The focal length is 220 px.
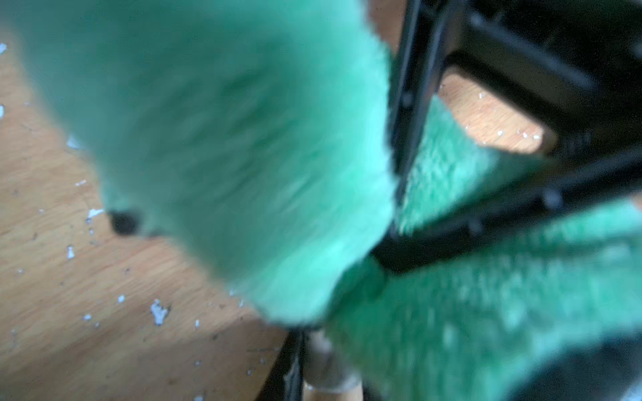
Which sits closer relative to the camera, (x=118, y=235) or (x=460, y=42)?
(x=460, y=42)

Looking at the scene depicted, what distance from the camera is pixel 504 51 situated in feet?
0.183

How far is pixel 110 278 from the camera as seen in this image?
9.0 centimetres

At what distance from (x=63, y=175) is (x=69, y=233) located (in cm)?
2.3

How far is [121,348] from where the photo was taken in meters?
0.086

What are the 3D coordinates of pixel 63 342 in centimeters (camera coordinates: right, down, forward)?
(-9.9, 4.8, 8.3)

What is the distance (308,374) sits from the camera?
0.222ft

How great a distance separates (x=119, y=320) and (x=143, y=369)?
0.020 m

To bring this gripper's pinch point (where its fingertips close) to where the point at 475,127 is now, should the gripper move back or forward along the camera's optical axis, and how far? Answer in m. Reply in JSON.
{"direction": "forward", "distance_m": 0.044}

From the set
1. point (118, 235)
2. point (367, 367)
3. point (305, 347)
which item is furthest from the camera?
point (118, 235)

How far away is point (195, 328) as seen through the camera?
9.1 centimetres

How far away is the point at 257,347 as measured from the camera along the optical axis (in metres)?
0.094

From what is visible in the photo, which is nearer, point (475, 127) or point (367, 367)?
point (367, 367)

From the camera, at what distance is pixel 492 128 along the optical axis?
141mm

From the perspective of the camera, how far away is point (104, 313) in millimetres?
87

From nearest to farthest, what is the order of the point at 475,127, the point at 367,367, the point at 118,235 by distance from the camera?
1. the point at 367,367
2. the point at 118,235
3. the point at 475,127

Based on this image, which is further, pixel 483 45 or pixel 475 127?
pixel 475 127

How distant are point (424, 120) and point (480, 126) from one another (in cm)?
10.8

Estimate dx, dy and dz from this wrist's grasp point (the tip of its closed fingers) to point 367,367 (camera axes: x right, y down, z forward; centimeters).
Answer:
(0.8, -1.6, -4.5)

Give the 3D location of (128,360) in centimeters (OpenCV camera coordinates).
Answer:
(-7.7, 5.6, 8.6)

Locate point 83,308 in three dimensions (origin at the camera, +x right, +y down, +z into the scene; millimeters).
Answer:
(-95, 38, 86)

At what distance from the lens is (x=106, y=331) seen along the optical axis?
0.086 metres

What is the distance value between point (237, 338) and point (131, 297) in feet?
0.146

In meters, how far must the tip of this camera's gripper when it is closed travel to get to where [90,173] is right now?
0.120

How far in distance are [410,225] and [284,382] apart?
0.177ft

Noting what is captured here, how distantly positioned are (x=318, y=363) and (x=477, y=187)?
2.65 inches

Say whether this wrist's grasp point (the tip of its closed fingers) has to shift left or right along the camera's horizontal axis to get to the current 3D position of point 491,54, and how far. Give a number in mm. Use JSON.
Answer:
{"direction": "right", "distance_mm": 41}
